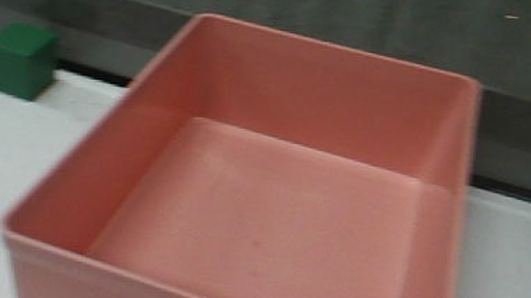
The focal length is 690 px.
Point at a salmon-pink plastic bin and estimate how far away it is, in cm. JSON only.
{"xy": [272, 178], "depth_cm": 58.5}
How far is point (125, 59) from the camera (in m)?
0.664
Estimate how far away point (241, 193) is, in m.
0.566
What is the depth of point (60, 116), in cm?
63.4
